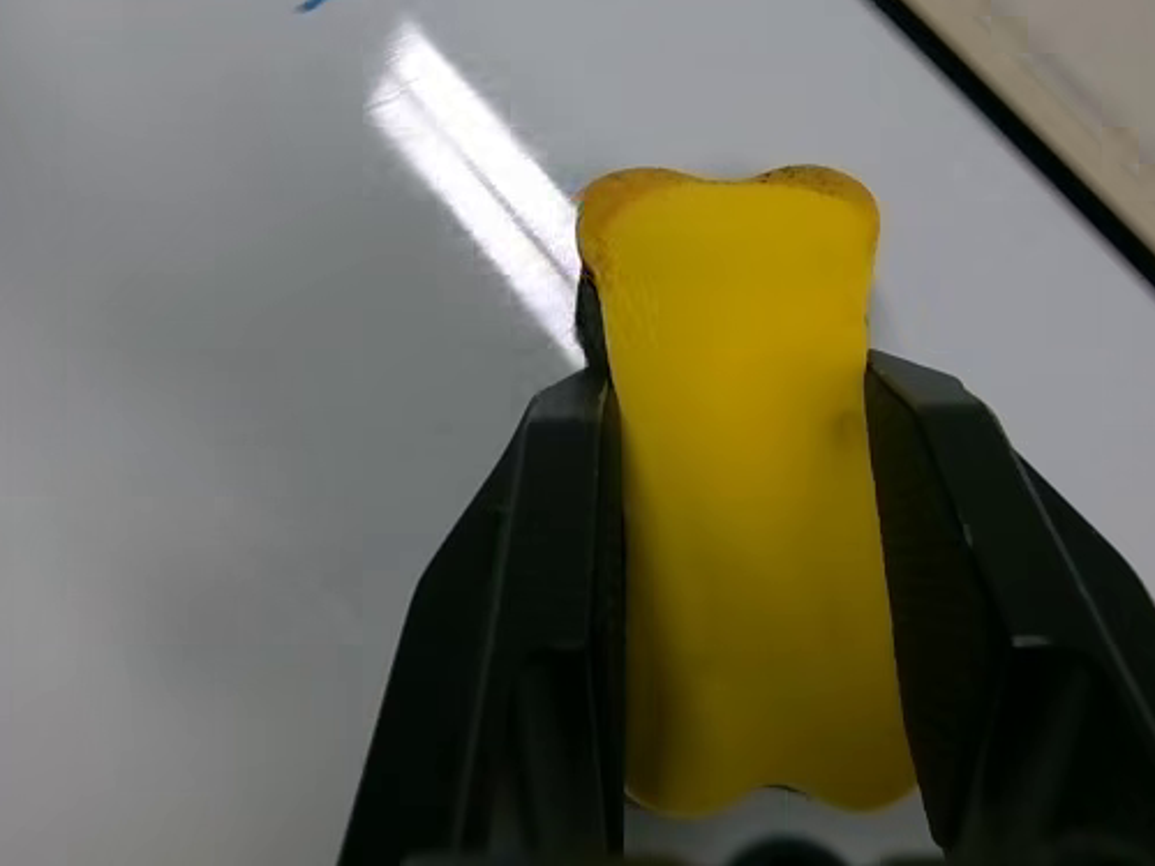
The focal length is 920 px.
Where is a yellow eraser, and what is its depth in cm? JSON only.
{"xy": [740, 520], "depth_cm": 9.0}
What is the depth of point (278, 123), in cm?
13.1
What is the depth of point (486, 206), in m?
0.129
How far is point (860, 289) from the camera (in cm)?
10.0
